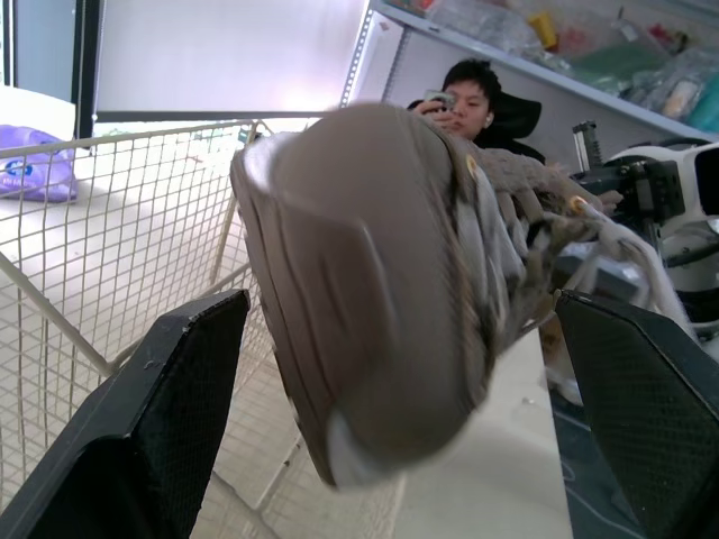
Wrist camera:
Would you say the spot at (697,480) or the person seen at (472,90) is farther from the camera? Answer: The person seen at (472,90).
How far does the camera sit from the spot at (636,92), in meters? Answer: About 1.332 meters.
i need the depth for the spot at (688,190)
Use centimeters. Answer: About 25.8 centimeters.
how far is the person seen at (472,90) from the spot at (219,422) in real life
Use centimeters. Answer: About 129.9 centimeters.
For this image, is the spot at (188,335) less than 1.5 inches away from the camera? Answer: Nope.
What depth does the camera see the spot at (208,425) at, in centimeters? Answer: About 7.8 centimeters.
